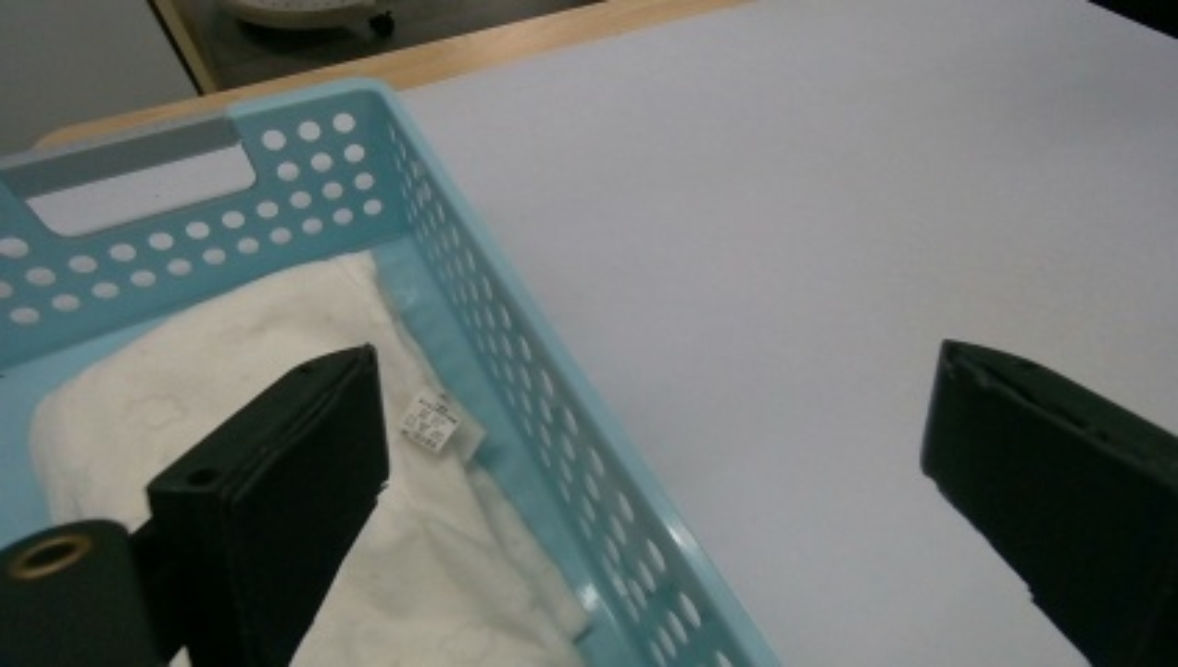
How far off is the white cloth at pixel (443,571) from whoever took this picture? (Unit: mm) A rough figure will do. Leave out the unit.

194

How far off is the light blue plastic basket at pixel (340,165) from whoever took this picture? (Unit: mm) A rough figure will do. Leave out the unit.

279

